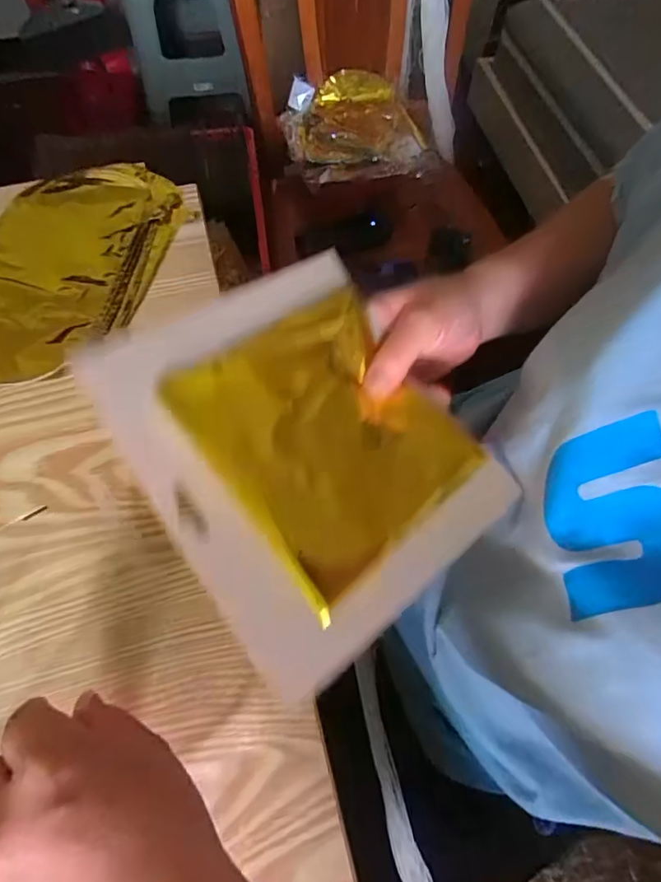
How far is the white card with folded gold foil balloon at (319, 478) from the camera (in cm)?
25.9
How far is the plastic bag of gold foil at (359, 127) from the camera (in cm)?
88.1
